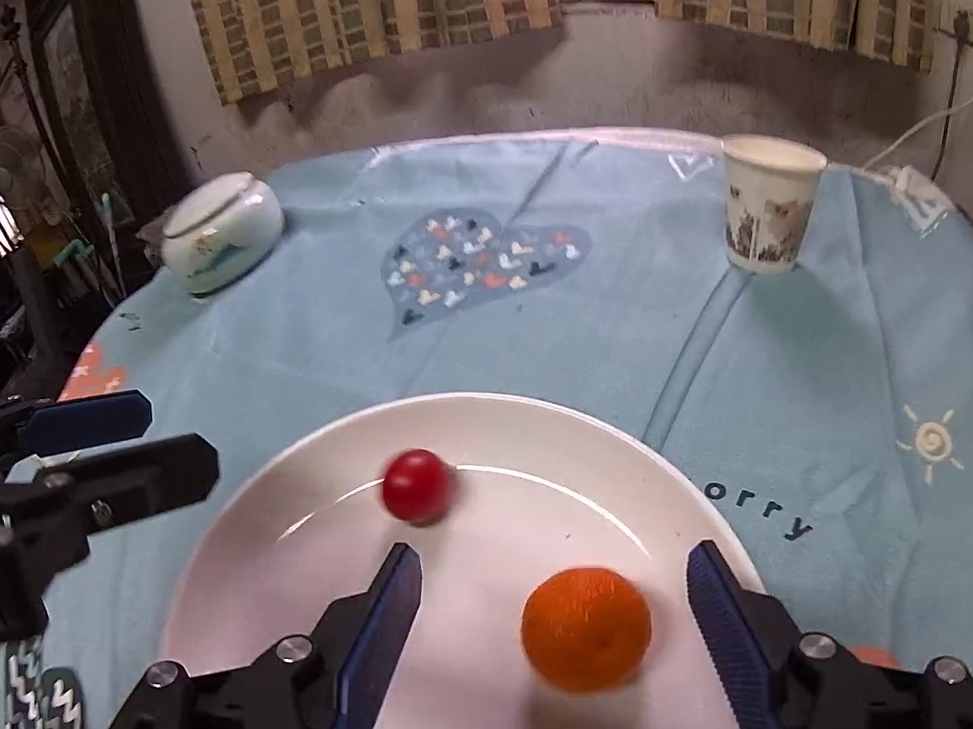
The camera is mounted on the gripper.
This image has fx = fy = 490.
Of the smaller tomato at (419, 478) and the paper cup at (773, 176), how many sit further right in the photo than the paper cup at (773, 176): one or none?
none
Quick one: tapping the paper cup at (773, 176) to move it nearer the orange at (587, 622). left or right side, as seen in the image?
right
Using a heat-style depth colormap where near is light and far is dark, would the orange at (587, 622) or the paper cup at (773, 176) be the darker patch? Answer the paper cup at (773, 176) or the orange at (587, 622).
the paper cup
